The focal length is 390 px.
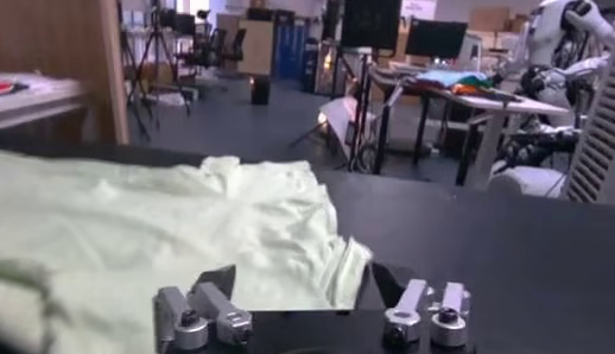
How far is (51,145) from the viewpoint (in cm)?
58.3

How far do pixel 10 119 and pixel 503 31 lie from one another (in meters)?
6.535

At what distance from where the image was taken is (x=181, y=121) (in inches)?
154.23

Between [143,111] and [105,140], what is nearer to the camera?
[105,140]

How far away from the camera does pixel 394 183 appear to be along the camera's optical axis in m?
0.575

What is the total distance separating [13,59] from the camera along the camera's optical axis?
1.370 meters

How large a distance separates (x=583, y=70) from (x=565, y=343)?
239.0cm

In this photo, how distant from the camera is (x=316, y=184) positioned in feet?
1.765

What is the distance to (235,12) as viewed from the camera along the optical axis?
22.302ft

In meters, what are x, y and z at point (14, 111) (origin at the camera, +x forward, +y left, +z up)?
(0.878, 0.682, 0.154)

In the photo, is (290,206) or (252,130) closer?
(290,206)

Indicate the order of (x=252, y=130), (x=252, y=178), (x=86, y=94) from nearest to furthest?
(x=252, y=178), (x=86, y=94), (x=252, y=130)

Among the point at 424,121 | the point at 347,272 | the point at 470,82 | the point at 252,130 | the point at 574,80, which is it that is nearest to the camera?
the point at 347,272

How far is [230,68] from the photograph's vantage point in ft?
23.355

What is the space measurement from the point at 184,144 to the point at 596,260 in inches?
124.28

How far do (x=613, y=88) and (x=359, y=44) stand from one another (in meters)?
1.251

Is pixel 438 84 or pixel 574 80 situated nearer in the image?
pixel 438 84

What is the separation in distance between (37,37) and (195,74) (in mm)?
4893

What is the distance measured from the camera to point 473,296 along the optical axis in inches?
13.30

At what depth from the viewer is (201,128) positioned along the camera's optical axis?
3.750 m

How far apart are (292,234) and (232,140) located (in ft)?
10.364

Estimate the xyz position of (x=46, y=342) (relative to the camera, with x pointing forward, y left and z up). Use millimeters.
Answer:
(227, 157, -100)

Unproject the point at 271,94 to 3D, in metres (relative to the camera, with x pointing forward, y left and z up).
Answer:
(5.920, 0.553, 1.242)
